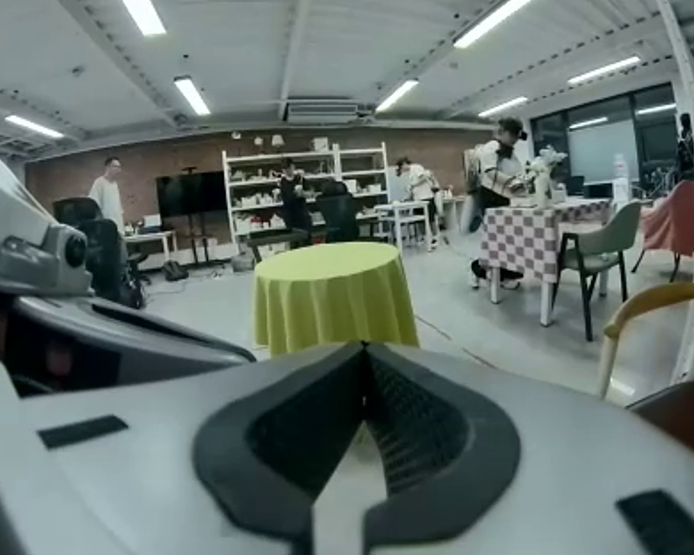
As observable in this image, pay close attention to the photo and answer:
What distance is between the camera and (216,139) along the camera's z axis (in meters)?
4.23

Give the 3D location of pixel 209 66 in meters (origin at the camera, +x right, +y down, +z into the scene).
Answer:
(-1.827, -2.546, 2.526)

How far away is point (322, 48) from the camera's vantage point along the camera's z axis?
8.157ft

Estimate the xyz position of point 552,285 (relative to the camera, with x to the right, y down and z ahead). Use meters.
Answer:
(1.270, 0.105, 1.429)

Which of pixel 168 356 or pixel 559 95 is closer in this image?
pixel 168 356

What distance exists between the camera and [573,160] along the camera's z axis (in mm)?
3798

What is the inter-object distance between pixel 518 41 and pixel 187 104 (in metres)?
5.13

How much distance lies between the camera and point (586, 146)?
135.31 inches

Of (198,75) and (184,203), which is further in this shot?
(184,203)

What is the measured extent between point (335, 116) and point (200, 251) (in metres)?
3.54

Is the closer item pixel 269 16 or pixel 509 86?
pixel 269 16

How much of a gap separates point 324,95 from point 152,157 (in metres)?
3.42

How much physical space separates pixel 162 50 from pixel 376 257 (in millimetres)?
3356

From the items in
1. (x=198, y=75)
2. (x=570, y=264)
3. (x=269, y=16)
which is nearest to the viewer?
(x=570, y=264)

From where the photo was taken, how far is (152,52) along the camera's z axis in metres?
1.96

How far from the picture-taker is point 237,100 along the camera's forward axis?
3677mm

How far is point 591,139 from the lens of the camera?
3.29 m

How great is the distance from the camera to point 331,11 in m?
1.81

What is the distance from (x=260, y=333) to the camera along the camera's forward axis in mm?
1078

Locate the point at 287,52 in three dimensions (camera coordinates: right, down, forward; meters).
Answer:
(-0.788, -2.671, 2.496)

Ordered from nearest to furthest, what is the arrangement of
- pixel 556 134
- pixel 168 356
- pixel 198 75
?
1. pixel 168 356
2. pixel 198 75
3. pixel 556 134

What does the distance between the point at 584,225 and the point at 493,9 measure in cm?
201.2

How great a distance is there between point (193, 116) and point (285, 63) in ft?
7.67
